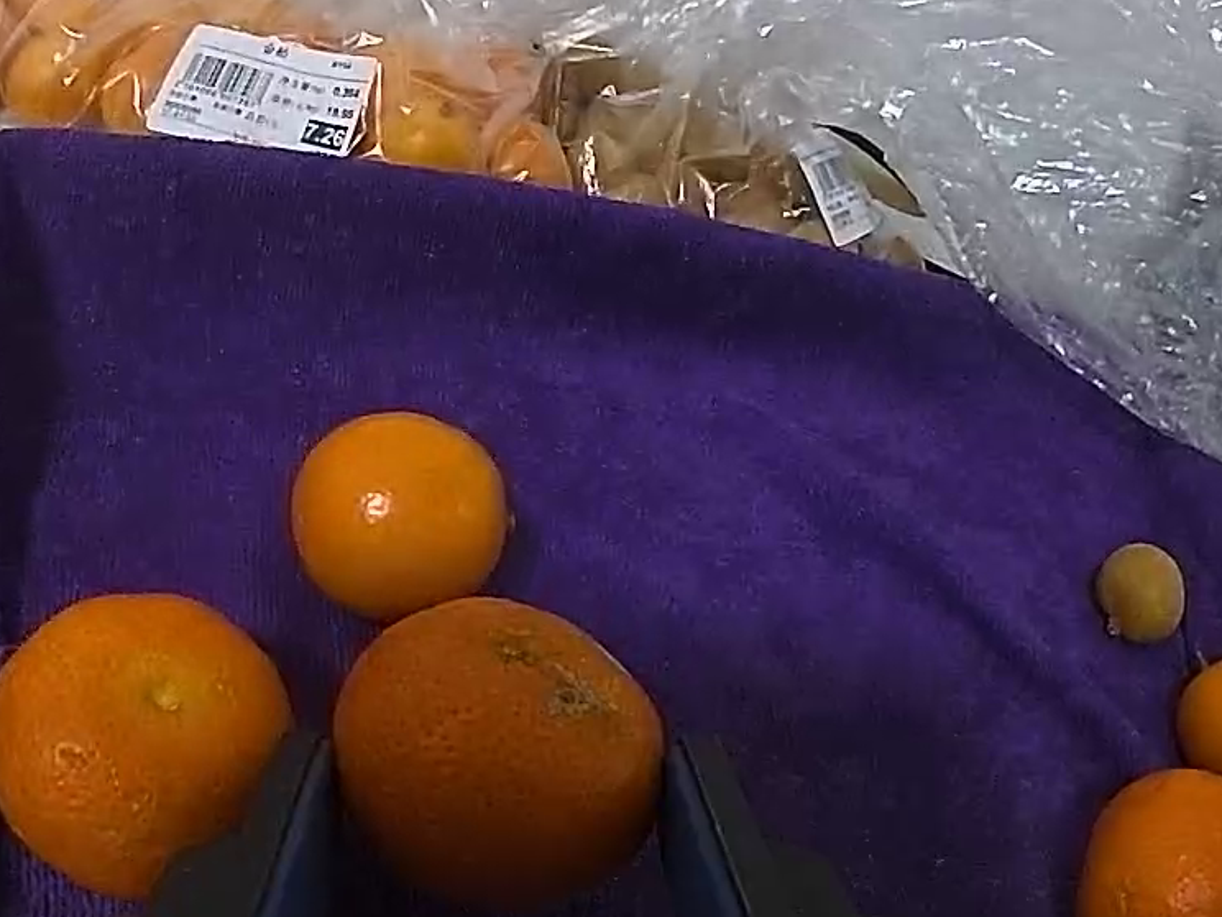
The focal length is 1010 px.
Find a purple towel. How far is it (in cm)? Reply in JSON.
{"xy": [680, 416], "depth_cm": 23.3}
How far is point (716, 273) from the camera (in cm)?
24.0
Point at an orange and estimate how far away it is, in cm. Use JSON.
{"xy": [500, 753], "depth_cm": 10.3}
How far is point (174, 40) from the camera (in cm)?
25.3
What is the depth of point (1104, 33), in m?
0.252
